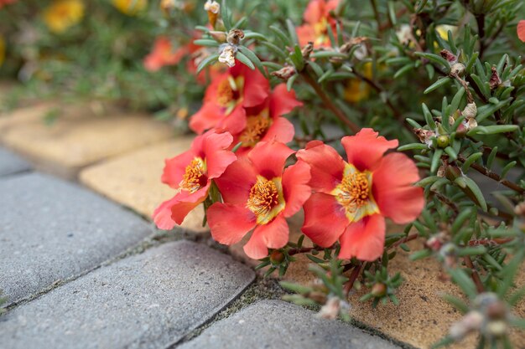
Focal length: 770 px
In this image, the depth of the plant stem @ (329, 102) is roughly 314 mm.
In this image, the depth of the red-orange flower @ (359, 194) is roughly 262 mm.
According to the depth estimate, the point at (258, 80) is 311 mm from the camera.
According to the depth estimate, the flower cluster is 281 mm from the camera.
